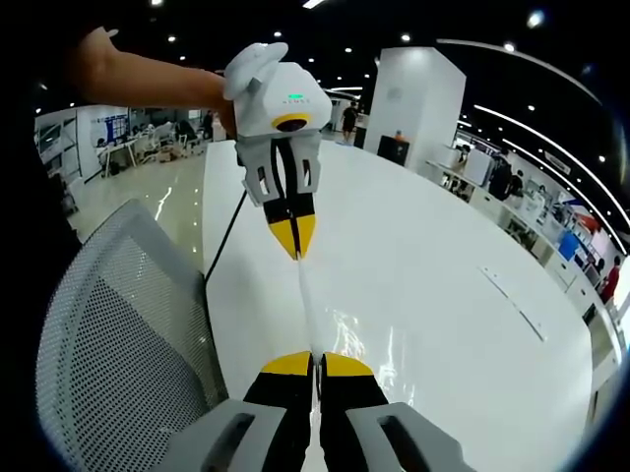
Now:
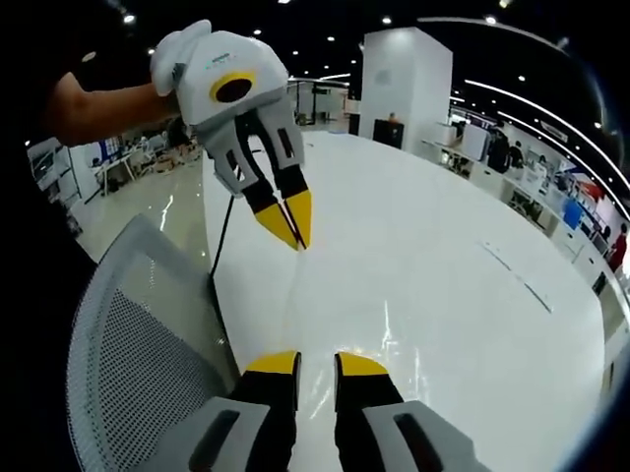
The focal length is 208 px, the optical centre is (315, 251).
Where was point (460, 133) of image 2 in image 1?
[463, 157]
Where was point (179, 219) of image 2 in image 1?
[175, 211]
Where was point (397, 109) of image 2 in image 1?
[404, 127]
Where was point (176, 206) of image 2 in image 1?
[174, 198]
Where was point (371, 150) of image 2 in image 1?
[376, 166]
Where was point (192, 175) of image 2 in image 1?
[194, 170]
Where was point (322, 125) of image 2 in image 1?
[328, 135]
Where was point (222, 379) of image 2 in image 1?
[205, 385]
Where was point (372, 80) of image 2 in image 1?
[383, 96]
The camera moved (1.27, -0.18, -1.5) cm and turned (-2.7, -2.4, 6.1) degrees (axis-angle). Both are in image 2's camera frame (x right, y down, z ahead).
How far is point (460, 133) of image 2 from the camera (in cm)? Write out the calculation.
Match in image 1: (463, 157)
Lens distortion: too large to triangulate
Depth ≈ 180.4 cm
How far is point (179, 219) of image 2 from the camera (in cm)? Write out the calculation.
Match in image 1: (175, 211)
Lens distortion: too large to triangulate
Depth ≈ 194.1 cm
